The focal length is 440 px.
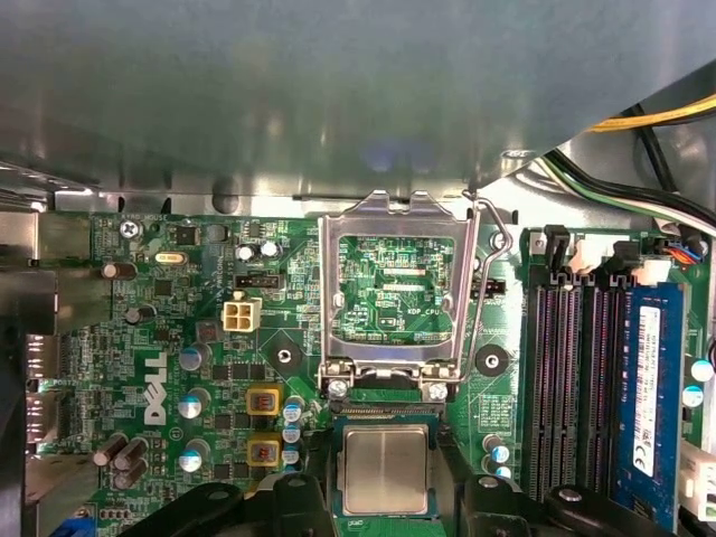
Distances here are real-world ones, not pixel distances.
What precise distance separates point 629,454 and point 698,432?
0.035 metres

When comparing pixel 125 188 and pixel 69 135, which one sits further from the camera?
pixel 125 188

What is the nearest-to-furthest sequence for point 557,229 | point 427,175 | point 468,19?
1. point 468,19
2. point 427,175
3. point 557,229

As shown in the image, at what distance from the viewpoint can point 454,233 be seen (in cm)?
13.7

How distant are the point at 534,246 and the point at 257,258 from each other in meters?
0.099

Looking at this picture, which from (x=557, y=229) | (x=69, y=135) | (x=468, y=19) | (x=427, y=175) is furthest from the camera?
(x=557, y=229)

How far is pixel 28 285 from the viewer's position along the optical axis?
4.96 inches

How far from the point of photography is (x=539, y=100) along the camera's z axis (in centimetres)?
6.2

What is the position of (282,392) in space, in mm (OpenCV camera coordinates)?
(-27, 42, 158)

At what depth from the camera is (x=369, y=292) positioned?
160mm

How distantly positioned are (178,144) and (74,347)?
10.6 centimetres

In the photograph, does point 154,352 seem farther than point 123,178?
Yes

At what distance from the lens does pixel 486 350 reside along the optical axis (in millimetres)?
161

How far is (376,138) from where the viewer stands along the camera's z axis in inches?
3.32

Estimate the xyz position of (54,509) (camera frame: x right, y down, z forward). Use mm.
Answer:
(-93, 72, 134)

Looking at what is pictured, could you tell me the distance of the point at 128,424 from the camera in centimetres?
15.9

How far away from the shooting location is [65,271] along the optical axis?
133 millimetres

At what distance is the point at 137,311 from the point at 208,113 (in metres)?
0.096

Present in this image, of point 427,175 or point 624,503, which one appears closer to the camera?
point 427,175

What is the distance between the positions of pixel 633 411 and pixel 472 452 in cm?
5.6

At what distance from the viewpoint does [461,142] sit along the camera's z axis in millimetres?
86

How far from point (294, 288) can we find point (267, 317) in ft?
0.047

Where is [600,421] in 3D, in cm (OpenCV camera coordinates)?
(8.6, 5.3, 15.6)
